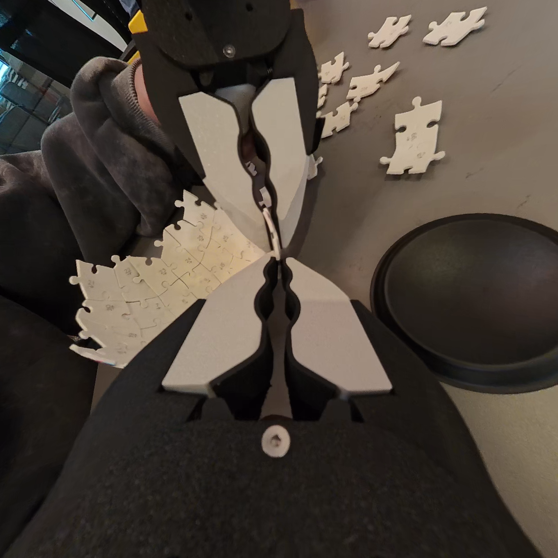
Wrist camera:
camera-to-point (207,62) distance ... 118 millimetres.
depth separation point (149,369) to point (130,295) ... 110 millimetres.
real distance point (149,369) to point (130,295) ... 134 millimetres.
depth of point (239,90) ... 138 millimetres.
point (82,335) depth value ... 148 millimetres.
